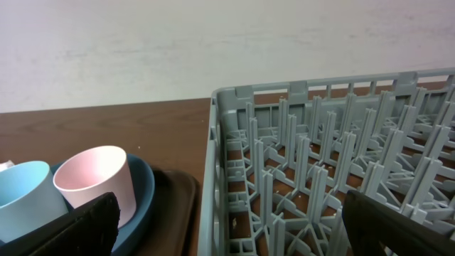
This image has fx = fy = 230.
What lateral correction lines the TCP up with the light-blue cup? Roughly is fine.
0.20 metres left
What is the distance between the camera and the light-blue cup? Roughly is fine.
0.23 metres
